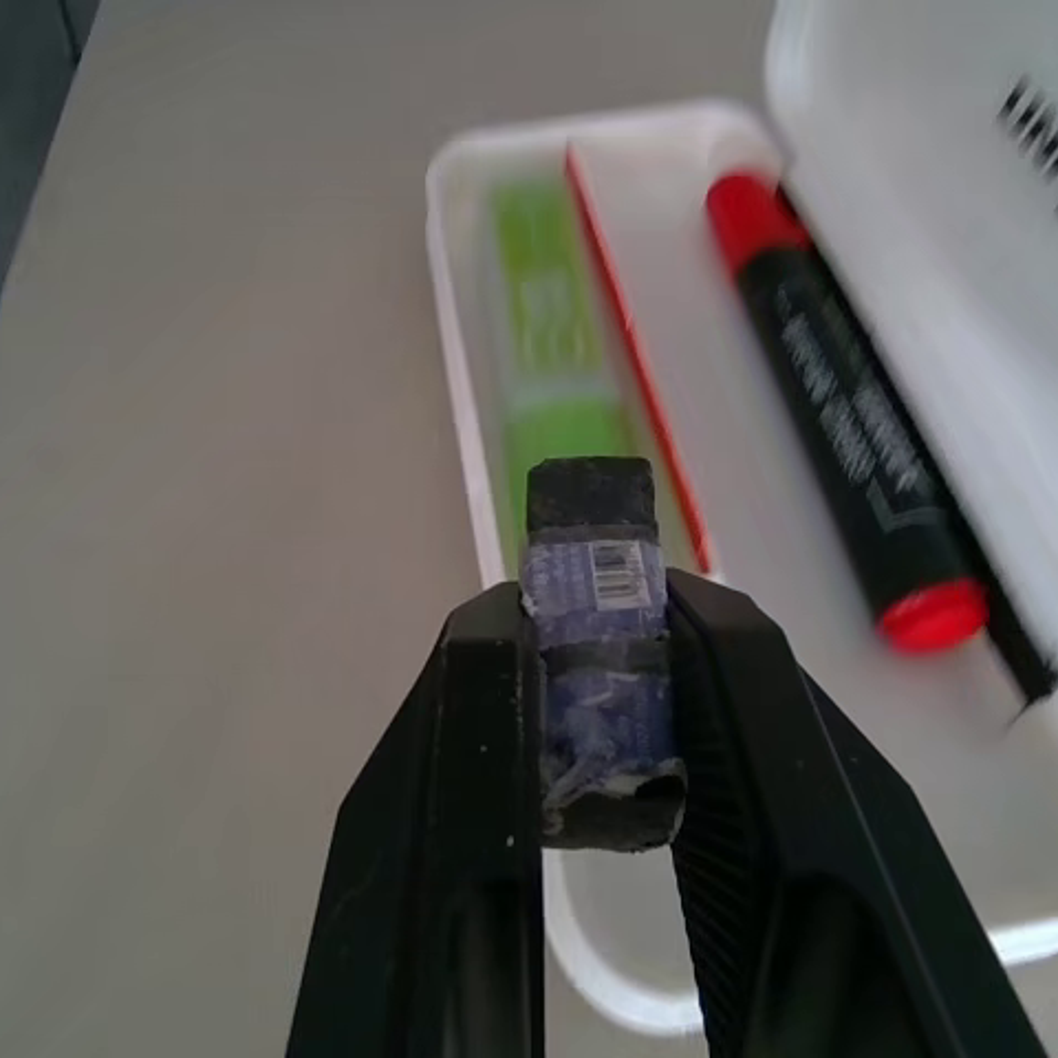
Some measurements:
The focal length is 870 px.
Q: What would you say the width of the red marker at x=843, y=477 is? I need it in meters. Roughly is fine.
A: 0.02
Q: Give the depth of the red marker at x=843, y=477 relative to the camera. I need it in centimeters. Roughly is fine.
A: 16
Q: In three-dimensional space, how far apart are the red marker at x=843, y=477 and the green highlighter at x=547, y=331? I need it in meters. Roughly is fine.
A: 0.07
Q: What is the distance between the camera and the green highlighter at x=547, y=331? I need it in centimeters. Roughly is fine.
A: 19
